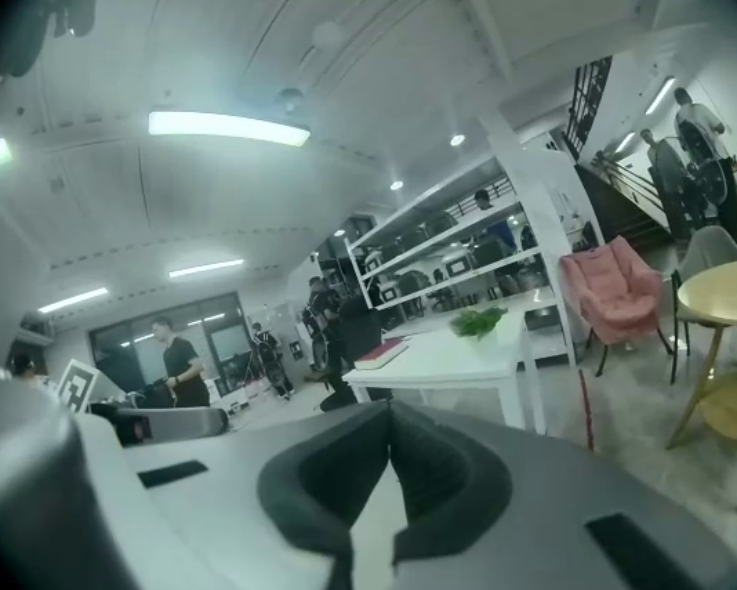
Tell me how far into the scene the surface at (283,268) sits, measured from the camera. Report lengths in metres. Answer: Roughly 5.16 meters.
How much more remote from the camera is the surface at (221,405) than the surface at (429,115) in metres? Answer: My estimate is 1.51 meters.
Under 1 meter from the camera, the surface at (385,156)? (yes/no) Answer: no
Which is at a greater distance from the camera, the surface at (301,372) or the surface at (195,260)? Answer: The surface at (301,372), by depth.
